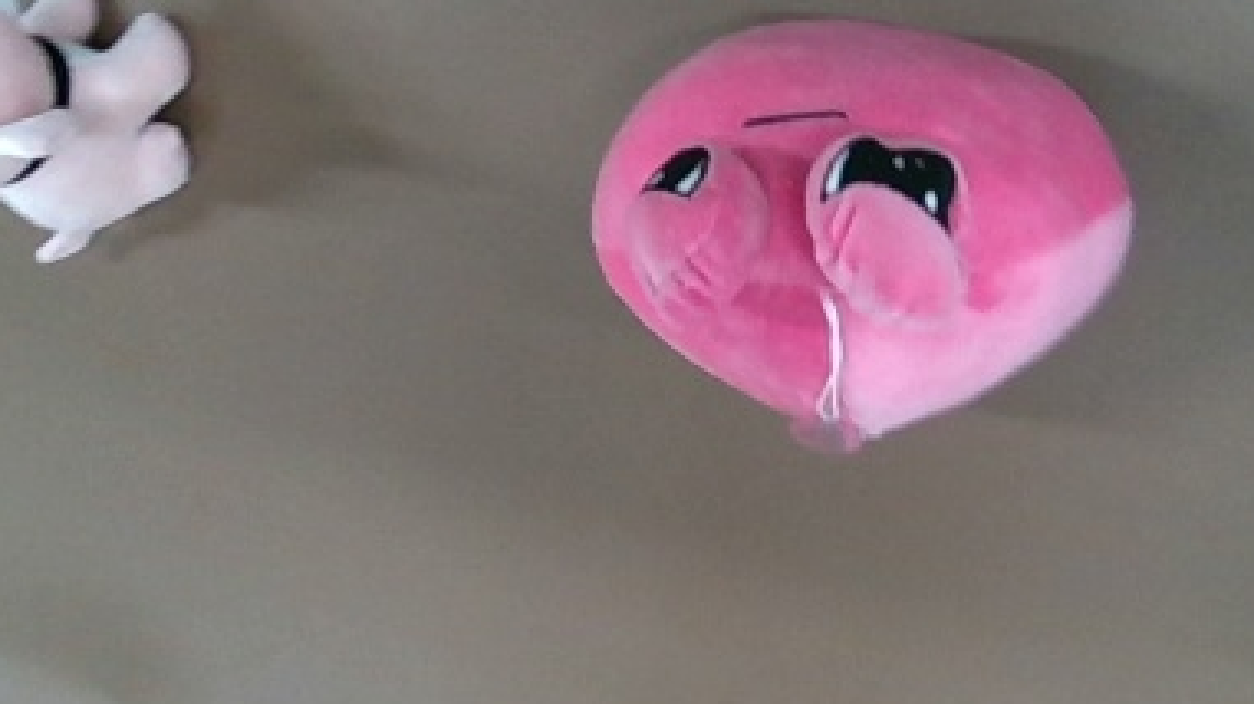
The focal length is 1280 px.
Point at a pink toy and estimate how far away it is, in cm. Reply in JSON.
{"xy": [857, 215], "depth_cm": 35.4}
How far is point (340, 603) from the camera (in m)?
0.718
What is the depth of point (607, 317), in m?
0.600
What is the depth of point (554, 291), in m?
0.607
